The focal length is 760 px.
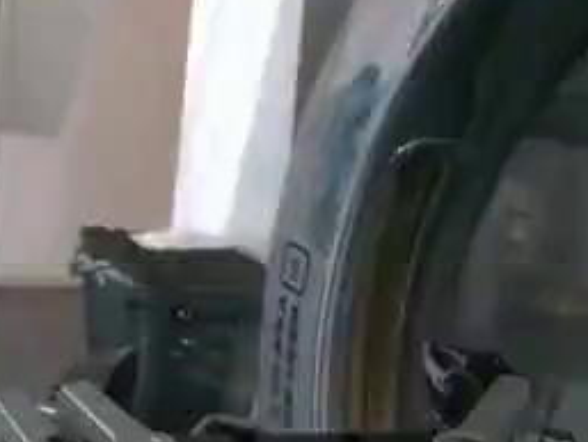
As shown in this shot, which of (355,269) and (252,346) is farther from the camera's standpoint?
(252,346)

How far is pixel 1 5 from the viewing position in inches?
57.22

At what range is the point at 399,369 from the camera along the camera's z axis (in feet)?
1.267

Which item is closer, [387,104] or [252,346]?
[387,104]

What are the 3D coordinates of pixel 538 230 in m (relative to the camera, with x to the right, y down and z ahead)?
(0.112, 0.004, 0.355)

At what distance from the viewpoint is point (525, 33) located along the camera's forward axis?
1.057 ft

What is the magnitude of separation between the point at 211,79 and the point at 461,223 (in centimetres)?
181.4

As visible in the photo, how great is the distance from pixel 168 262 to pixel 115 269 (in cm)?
11.7

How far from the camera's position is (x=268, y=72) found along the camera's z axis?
6.171 ft

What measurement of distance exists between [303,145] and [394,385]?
13.0cm

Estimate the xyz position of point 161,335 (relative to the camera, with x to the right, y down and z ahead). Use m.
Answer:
(-0.286, 0.244, 1.623)

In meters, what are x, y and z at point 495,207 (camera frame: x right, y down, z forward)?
(0.095, -0.007, 0.365)

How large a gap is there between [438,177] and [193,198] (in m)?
1.840

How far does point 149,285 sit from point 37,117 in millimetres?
454

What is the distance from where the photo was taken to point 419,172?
1.157 ft

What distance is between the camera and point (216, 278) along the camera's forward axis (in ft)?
5.577

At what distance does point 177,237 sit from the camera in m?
1.934

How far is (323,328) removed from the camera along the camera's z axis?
37.2 cm

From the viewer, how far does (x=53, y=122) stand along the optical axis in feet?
5.564

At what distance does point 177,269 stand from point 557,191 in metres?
1.395
